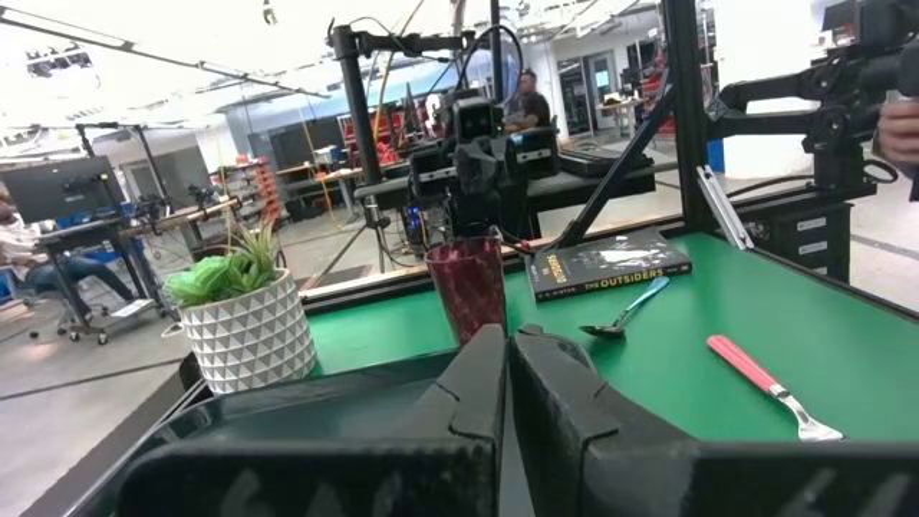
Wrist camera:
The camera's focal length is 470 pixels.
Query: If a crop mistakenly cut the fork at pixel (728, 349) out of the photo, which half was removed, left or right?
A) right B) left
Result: A)
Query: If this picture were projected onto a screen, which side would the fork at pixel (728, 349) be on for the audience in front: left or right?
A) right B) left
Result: A)
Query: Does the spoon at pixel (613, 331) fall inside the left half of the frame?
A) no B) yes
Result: A)
